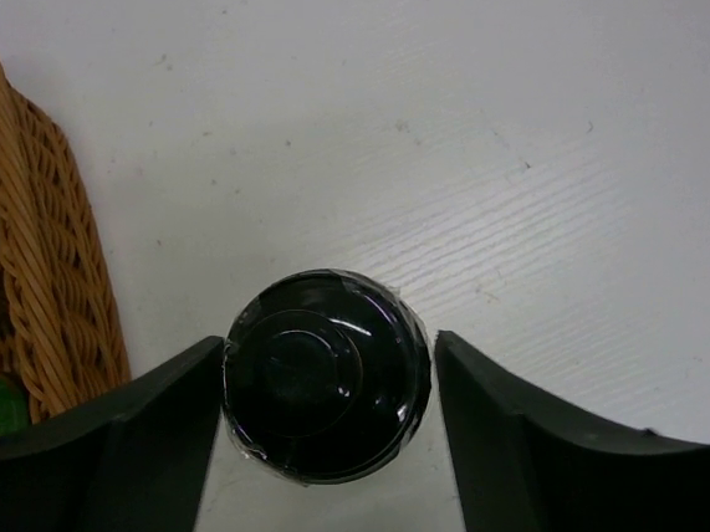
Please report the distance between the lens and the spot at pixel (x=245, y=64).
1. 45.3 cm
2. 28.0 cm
2
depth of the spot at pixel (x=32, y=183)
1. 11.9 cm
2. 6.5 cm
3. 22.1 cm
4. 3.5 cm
3
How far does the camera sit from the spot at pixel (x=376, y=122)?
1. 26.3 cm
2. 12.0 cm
1
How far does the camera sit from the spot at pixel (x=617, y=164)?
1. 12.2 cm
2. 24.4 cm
2
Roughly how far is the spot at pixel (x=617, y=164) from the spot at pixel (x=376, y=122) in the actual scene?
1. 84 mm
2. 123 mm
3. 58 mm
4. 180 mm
2
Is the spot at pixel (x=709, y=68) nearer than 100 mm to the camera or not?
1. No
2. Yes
1
